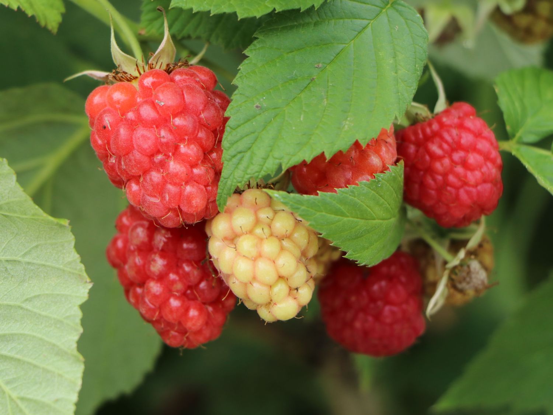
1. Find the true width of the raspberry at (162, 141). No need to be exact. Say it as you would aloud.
One inch.
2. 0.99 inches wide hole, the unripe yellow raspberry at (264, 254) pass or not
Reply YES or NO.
YES.
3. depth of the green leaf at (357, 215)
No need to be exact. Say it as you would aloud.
Five inches.
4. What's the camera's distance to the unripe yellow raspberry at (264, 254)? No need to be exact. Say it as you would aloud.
Five inches.
